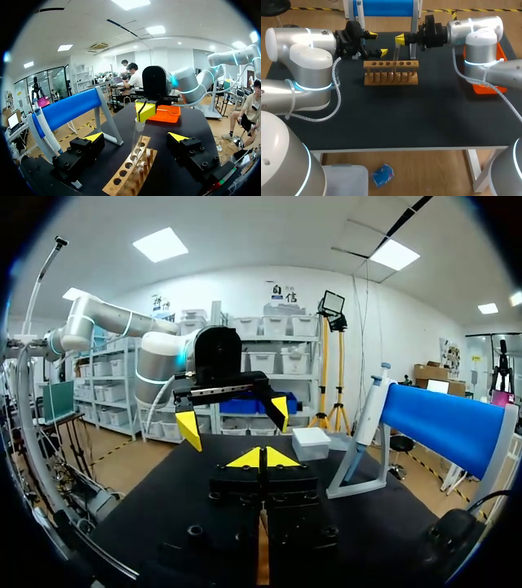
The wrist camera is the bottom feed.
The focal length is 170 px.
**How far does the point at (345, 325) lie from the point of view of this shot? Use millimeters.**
Approximately 1735 mm.

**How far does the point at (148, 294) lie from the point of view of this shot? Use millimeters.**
Approximately 2228 mm.

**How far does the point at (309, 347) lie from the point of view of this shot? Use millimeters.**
Approximately 2179 mm.

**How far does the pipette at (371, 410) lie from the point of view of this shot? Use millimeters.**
Approximately 242 mm.

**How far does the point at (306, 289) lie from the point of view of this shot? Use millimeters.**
Approximately 2206 mm.

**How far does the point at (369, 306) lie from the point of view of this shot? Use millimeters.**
Approximately 2208 mm.

